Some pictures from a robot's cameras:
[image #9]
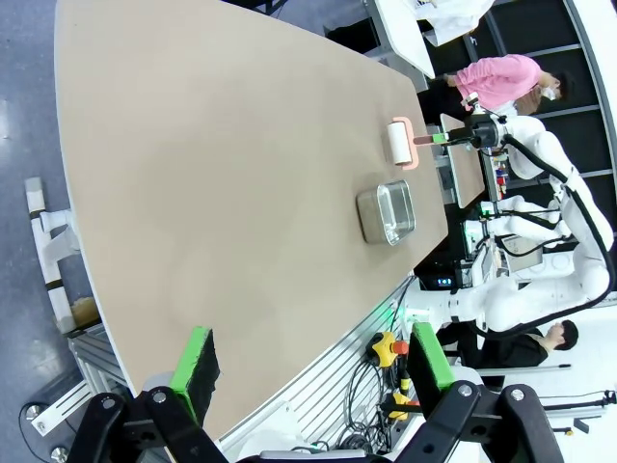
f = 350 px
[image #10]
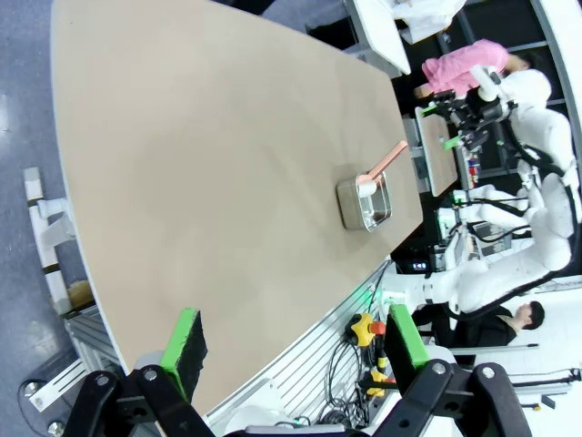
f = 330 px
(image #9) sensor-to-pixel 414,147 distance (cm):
84.7
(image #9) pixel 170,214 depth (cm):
37.0
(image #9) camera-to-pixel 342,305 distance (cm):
61.6
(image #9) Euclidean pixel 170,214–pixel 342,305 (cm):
35.8
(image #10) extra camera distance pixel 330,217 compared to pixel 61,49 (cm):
40.0
